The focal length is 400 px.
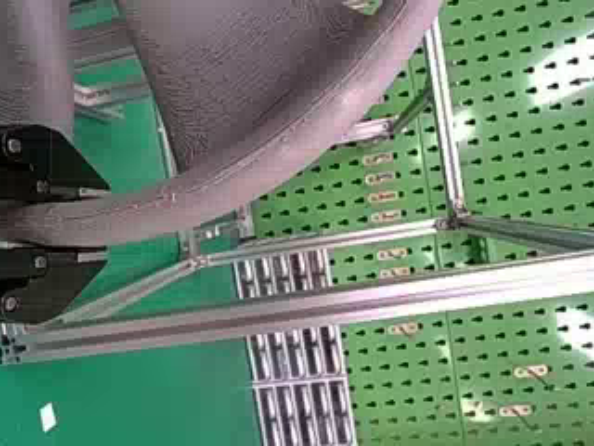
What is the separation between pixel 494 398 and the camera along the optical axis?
1.063 meters

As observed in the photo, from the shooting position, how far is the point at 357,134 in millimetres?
1018

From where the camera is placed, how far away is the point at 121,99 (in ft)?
1.308

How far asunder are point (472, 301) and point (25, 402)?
320mm

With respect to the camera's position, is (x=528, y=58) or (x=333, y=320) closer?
(x=333, y=320)

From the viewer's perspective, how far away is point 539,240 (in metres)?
0.365

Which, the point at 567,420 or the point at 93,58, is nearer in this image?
the point at 93,58

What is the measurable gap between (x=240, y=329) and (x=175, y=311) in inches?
1.81

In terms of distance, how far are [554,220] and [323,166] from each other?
0.585 m

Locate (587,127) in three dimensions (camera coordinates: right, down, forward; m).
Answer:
(0.702, -0.232, 1.015)

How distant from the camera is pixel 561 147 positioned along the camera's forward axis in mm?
1024

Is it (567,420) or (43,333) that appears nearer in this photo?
(43,333)

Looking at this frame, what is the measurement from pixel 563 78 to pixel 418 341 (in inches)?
29.03

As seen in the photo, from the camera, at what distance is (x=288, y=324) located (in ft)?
0.815

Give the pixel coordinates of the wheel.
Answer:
(245, 175)

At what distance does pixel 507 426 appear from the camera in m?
1.063

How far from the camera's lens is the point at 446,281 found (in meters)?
0.242

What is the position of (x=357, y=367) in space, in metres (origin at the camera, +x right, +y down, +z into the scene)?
(0.160, 0.387, 1.084)
